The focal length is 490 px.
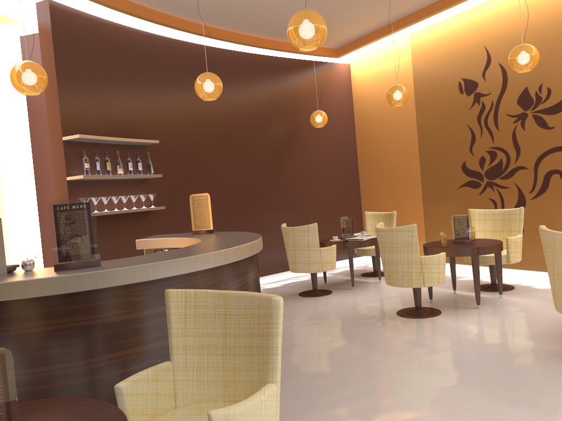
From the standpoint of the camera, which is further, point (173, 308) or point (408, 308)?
point (408, 308)

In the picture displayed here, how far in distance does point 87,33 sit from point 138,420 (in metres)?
5.05

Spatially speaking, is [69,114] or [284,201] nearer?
[69,114]

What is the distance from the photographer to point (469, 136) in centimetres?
725

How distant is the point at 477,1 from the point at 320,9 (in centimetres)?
220

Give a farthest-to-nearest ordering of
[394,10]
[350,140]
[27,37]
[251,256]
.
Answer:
[350,140] → [394,10] → [27,37] → [251,256]

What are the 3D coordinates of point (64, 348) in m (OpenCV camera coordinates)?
(-1.20, 0.76, 2.69)

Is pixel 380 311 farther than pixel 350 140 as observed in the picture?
No

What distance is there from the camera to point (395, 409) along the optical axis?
10.2 feet

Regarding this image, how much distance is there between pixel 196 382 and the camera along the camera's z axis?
2.37 meters

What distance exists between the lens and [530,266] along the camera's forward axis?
662 centimetres

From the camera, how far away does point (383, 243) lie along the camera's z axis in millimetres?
5194

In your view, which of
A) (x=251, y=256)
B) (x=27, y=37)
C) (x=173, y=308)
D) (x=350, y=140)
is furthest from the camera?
(x=350, y=140)

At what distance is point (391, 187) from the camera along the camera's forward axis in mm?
8693

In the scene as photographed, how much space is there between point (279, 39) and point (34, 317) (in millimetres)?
6567

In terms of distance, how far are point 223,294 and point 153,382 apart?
517 millimetres

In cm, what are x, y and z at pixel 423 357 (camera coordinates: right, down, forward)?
(117, 121, 399)

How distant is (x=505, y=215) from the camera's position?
20.9 ft

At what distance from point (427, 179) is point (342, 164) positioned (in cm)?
176

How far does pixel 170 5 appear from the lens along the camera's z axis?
6323mm

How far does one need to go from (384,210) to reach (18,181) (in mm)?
5903

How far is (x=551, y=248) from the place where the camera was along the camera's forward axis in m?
3.63

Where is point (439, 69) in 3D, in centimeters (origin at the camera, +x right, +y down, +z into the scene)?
(248, -219, 758)
